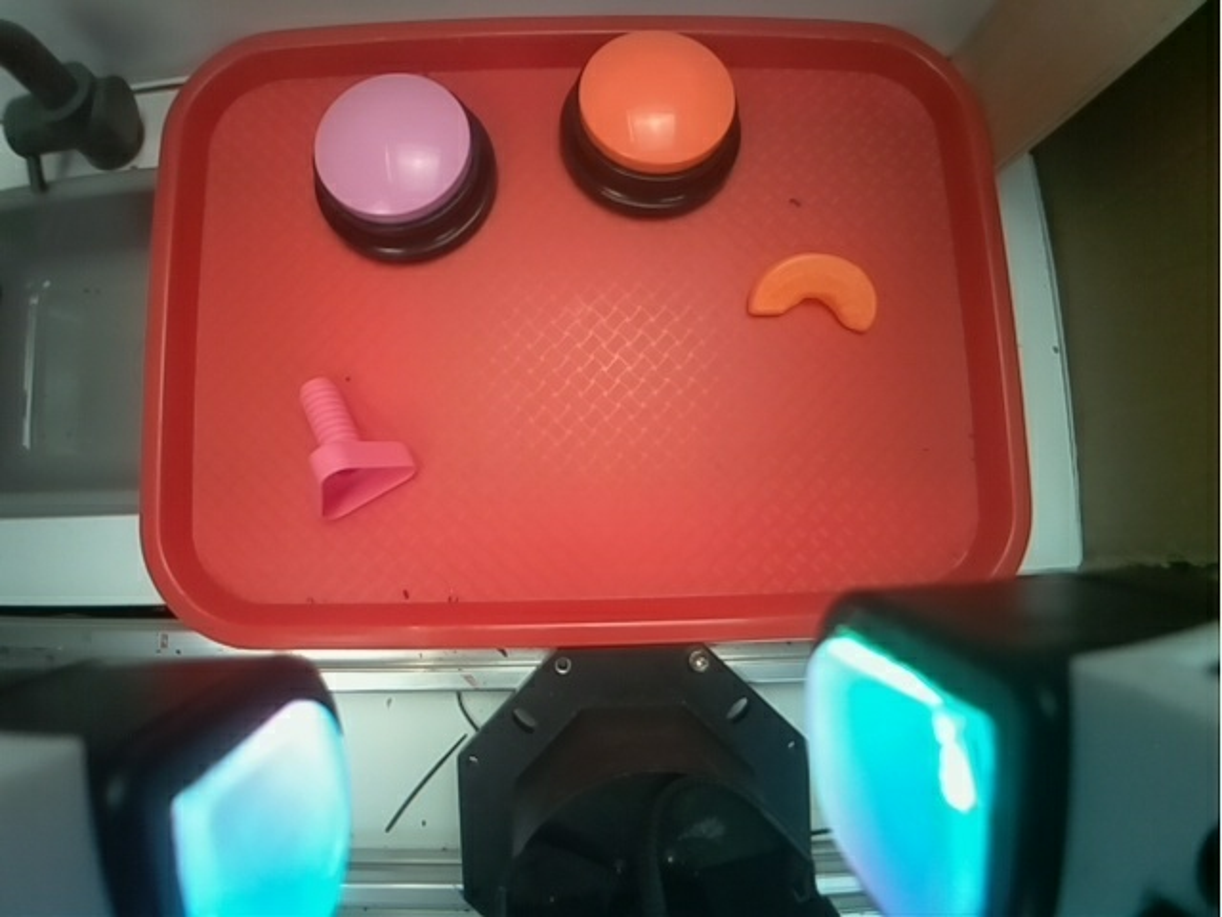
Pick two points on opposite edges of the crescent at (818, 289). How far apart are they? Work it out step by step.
Physical span ≈ 5.9 cm
Edges: (758, 280), (877, 298)
Apparent span = √((877 − 758)² + (298 − 280)²) = 120 px
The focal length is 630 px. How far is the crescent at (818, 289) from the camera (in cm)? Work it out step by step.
Distance = focal length × physical span / apparent span = 630 × 5.9 / 120 = 31.0 cm
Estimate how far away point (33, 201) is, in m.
0.315
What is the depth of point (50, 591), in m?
0.300
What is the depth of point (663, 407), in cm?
29.7
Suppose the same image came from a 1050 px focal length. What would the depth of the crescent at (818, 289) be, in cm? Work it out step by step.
Distance = focal length × physical span / apparent span = 1050 × 5.9 / 120 = 51.6 cm
